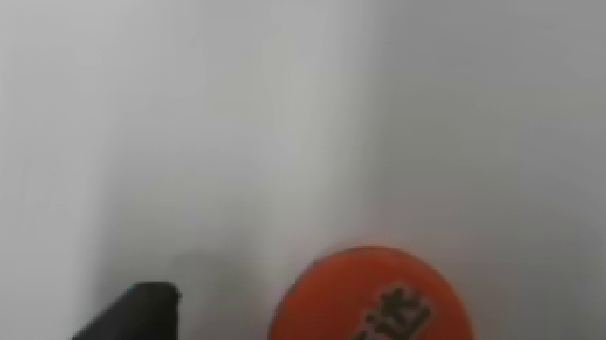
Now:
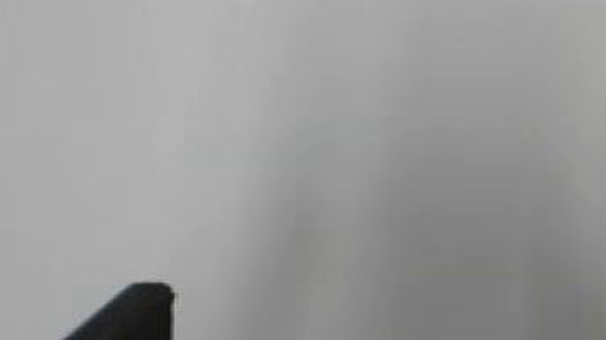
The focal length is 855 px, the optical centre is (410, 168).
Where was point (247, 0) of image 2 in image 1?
out of view
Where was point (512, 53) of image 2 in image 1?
out of view
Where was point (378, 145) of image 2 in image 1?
out of view
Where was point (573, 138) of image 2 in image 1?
out of view
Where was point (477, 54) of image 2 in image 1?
out of view
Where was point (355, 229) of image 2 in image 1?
out of view
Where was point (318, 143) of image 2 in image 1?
out of view
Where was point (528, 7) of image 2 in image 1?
out of view
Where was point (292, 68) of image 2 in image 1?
out of view
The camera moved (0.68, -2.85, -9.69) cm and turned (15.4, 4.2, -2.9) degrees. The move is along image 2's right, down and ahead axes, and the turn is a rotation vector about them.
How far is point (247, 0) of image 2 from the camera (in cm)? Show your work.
Same point in image 1: out of view, so can't triangulate
Depth by eye ~ 25.2 cm
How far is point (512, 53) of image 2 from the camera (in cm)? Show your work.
Same point in image 1: out of view, so can't triangulate
Depth by eye ~ 25.4 cm
